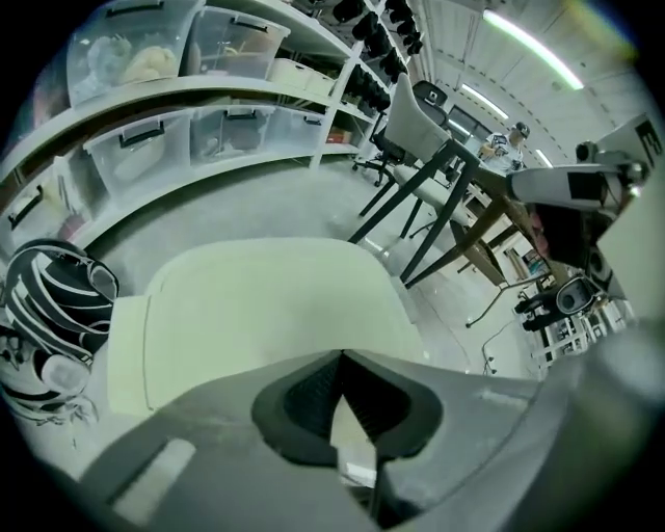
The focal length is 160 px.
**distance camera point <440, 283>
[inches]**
I'd estimate 38 inches.

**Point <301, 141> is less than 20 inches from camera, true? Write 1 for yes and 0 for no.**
0

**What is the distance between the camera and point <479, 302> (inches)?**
41 inches from the camera.

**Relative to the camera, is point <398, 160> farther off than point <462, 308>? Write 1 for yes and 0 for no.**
1

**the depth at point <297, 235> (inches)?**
It's roughly 29 inches from the lens.

